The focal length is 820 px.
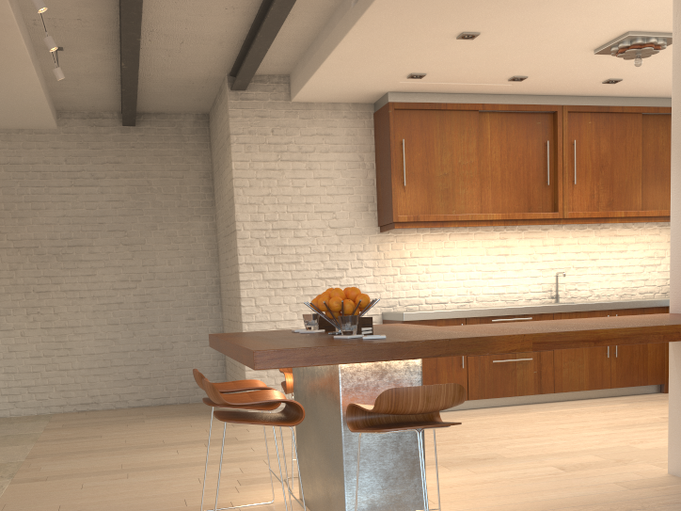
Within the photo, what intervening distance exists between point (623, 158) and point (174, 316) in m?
4.78

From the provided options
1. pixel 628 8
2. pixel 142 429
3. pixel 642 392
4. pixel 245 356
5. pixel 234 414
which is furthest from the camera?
pixel 642 392

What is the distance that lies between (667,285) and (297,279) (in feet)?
12.9

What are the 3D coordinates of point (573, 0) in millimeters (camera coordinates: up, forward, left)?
(1522, 5355, -1422)

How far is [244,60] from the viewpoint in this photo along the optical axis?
706cm

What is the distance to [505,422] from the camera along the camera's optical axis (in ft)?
21.7

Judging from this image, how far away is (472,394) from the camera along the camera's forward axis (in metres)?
7.34

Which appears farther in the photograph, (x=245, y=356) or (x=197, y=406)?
(x=197, y=406)

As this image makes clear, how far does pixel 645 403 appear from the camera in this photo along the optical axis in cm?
728

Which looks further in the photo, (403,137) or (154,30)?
(403,137)

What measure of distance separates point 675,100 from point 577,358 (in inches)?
139

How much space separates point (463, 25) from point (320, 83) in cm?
165

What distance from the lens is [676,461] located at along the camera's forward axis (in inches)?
176

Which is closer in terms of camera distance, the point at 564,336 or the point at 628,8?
the point at 564,336

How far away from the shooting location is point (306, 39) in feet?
22.0

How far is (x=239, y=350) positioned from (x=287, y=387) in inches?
46.5

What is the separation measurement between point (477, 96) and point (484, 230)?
124cm

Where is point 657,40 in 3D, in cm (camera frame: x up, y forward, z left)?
(148, 611, -223)

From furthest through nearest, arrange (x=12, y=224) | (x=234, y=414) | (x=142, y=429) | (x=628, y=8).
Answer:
(x=12, y=224) > (x=142, y=429) > (x=628, y=8) > (x=234, y=414)

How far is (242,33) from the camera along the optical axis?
6.49m

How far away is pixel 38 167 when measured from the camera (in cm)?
859

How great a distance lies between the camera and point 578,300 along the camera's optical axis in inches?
328

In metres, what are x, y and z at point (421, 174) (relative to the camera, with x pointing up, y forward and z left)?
(0.70, 7.51, -0.72)
